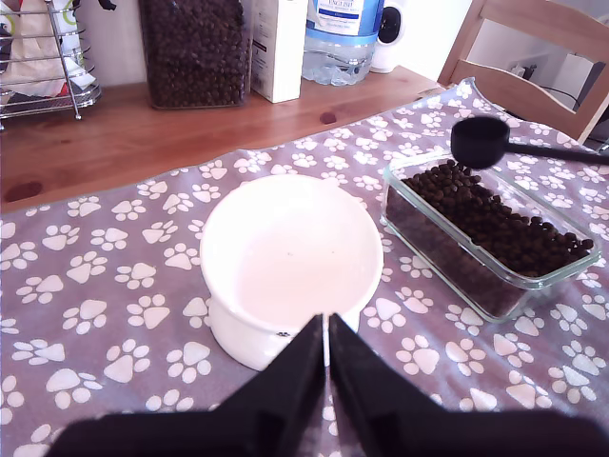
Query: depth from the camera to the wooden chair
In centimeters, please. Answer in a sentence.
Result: The camera is 75.7 centimeters from the wooden chair.
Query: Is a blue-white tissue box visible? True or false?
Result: false
